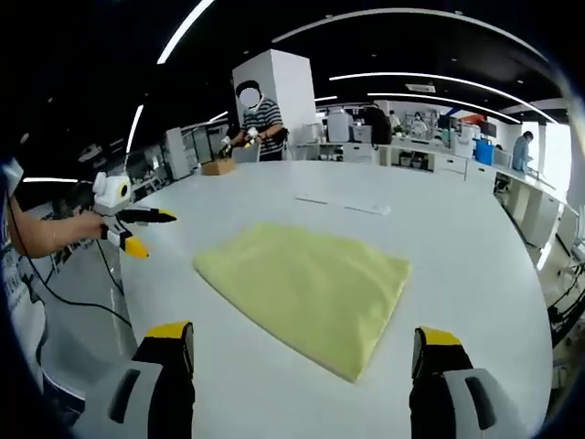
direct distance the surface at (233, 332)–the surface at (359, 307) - 16.7 cm
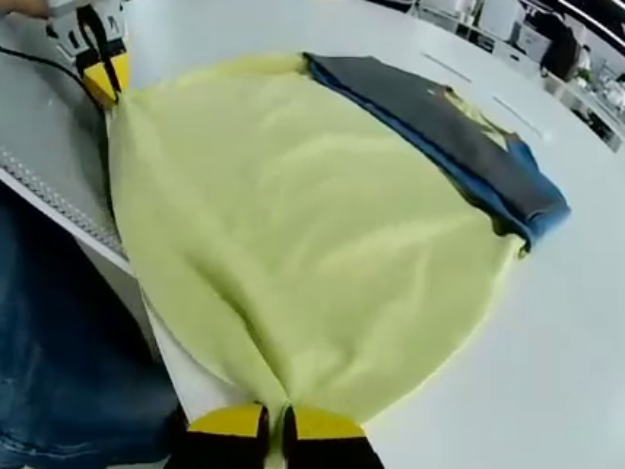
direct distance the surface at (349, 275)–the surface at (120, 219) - 13.1 cm
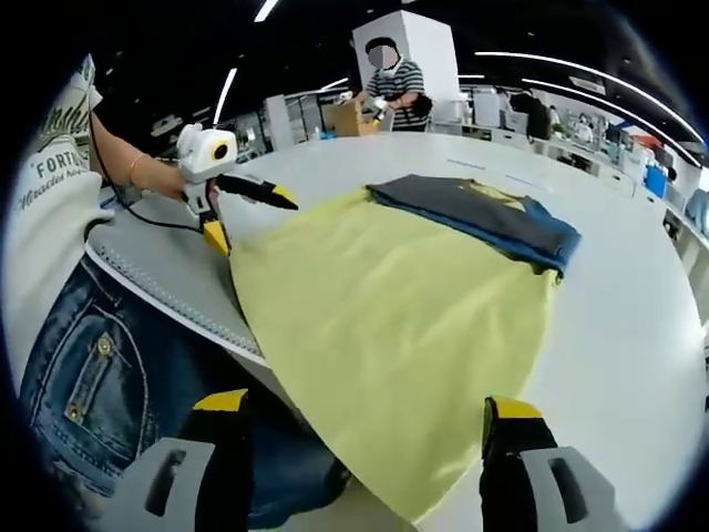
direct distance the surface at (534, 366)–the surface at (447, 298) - 8.9 cm
